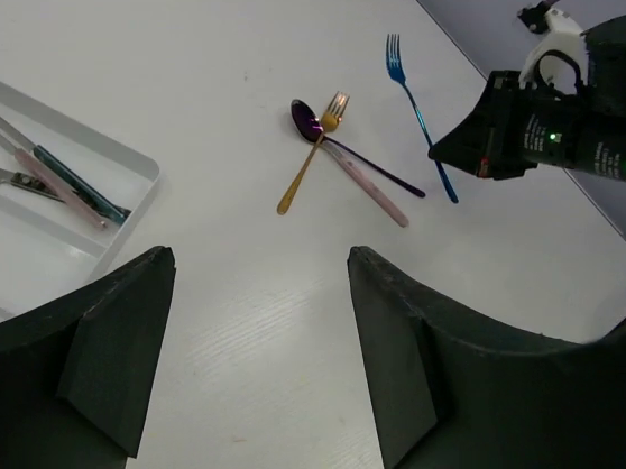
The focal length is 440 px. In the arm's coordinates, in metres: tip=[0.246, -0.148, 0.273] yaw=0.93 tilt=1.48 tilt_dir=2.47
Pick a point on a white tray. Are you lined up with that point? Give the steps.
White tray: at (139, 165)
Spot straight below the gripper: (173, 397)
Offset right in the picture: about -0.062 m
Offset up in the picture: about 0.214 m
Picture right, in the arm's axes = (cos(yaw), sin(yaw)) = (cos(0.93), sin(0.93)) = (0.598, 0.802)
Picture up, in the arm's axes = (-sin(yaw), cos(yaw)) = (-0.802, 0.598)
Move = offset right * picture right + offset up * picture up = -0.062 * (0.598, 0.802) + 0.214 * (-0.802, 0.598) = (-0.209, 0.078) m
Target = tip + move = (0.246, -0.148) + (-0.209, 0.078) = (0.037, -0.070) m
Length of the move = sqrt((-0.209)^2 + 0.078^2) = 0.223 m
Lined up (within 0.02 m)? 0.223 >= 0.02, so no
